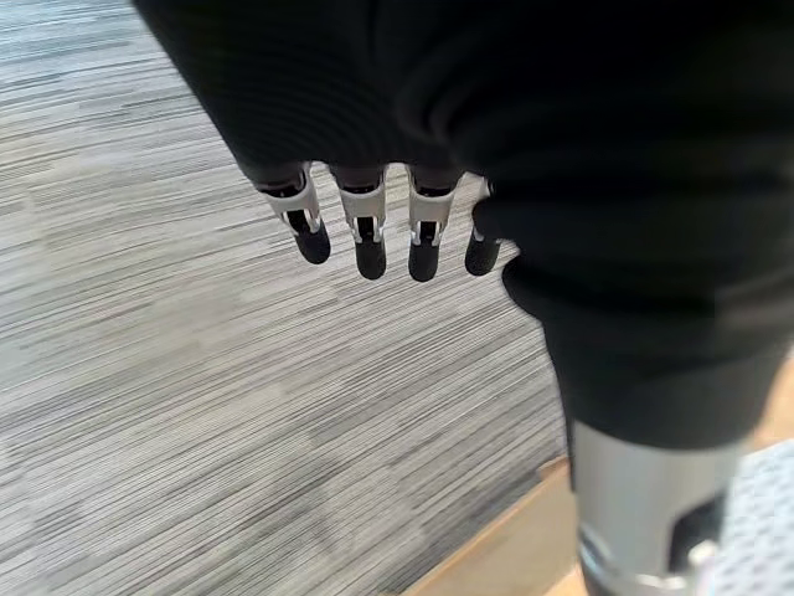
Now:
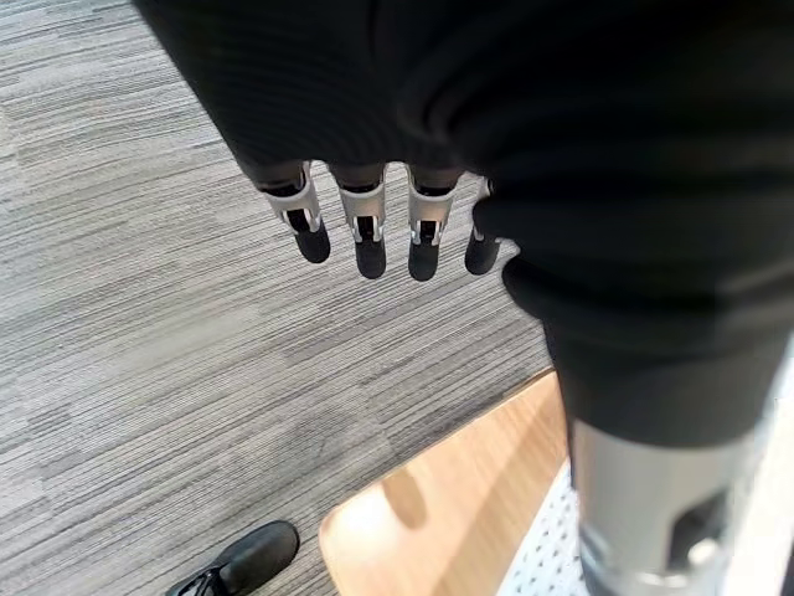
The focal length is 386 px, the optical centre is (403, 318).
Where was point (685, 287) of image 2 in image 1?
on the gripper
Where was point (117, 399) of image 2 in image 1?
[133, 493]
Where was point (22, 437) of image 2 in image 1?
[28, 541]
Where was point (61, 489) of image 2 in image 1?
out of view
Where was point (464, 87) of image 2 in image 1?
on the gripper
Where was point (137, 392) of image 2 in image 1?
[154, 485]
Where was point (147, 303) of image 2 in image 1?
[167, 386]
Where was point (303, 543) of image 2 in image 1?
out of view
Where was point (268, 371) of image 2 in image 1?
[292, 455]
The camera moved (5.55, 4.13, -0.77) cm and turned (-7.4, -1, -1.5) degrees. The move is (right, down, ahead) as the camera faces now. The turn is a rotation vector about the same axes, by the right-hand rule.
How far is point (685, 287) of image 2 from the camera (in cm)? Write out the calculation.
In image 1: it moves with the camera, so can't triangulate
Estimated depth ~ 4.8 cm
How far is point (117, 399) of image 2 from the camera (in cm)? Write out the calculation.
In image 1: (133, 493)
Lens distortion: small
With the camera's turn undone = (133, 493) rotated by (7.4, 1, 1.5) degrees = (151, 428)
Disparity in x = 151 - 117 = 34 px
Pixels from centre = 151 - 403 = -252 px
Depth = (focal length * move right - pixels from centre * move ahead) / disparity = (386 * 5.55 - (-252) * (-0.77)) / 34 = (2142.3 - 194.04) / 34 = 1948.26 / 34 = 57.3 cm
